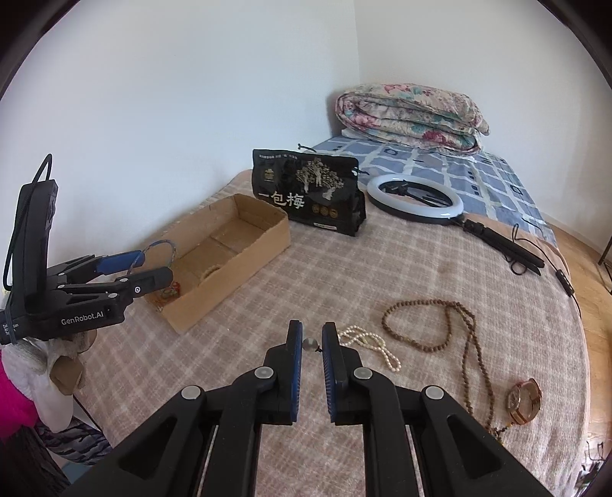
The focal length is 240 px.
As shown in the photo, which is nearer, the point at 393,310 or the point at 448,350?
the point at 448,350

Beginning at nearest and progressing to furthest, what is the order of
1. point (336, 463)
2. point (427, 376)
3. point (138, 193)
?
point (336, 463)
point (427, 376)
point (138, 193)

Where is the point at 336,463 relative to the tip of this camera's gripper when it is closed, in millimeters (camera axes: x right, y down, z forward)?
(27, 158, 40)

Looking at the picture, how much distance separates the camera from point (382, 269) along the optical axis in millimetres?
358

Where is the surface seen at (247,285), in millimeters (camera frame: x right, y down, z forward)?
(-93, 30, 357)

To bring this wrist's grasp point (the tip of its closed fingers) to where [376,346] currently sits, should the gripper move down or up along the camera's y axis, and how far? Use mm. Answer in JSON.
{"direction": "down", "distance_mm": 61}

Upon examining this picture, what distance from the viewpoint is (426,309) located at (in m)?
0.295

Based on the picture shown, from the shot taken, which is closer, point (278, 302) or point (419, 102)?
point (278, 302)

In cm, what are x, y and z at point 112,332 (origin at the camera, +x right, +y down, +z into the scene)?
(-34.4, 11.8, 29.6)

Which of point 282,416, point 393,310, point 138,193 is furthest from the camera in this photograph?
point 138,193

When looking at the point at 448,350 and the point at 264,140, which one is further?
the point at 264,140

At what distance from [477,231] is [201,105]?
0.720 metres

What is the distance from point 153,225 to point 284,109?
618 mm

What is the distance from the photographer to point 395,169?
705 millimetres

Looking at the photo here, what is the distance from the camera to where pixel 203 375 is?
0.822ft

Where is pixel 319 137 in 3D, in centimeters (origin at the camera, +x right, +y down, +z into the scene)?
(5.9, -61.5, 100.8)

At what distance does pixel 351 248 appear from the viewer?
0.401m

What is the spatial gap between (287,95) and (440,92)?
26.46 inches

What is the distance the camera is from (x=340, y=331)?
28.1 cm

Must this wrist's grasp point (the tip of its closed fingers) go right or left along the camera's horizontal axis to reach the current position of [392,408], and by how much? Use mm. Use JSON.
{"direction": "right", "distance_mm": 23}

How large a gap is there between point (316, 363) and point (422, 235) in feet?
1.034

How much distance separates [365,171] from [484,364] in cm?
61.5

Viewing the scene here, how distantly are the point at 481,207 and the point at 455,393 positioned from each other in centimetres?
54.9

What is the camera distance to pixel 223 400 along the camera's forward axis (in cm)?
6.3

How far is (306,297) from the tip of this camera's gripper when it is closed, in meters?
0.202

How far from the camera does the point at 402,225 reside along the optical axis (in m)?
0.441

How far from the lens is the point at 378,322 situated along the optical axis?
290 mm
